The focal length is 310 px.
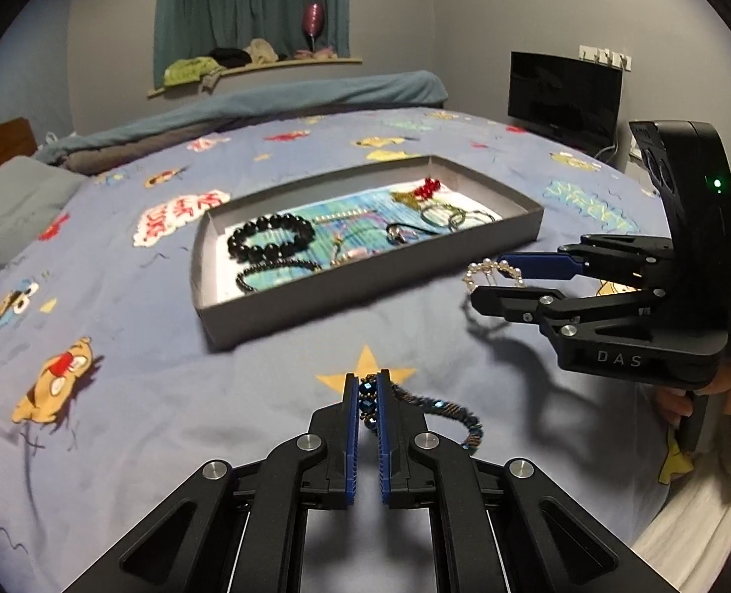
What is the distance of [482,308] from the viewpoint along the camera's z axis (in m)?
0.17

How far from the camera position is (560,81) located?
1.04m

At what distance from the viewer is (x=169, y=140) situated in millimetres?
838

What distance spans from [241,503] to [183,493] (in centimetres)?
1.6

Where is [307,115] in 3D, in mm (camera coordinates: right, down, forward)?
(-227, -711, 1037)

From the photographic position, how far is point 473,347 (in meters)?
0.17

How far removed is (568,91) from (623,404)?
5.529ft

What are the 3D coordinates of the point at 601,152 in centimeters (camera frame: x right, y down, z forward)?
(112.6, -71.0, 101.9)

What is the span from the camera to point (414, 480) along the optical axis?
6.7 centimetres

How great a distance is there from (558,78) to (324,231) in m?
1.68

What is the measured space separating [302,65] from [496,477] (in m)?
2.54

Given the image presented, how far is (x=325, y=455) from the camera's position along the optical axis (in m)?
0.08

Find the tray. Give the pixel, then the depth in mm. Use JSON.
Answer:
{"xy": [344, 297], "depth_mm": 198}

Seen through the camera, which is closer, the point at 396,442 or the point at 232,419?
the point at 396,442

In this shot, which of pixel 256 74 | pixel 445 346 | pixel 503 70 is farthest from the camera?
pixel 256 74

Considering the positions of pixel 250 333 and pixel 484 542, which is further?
pixel 250 333

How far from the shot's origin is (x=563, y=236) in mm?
258

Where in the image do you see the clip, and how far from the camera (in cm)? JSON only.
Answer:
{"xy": [488, 266], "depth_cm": 18.7}

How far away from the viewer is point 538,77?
3.764ft
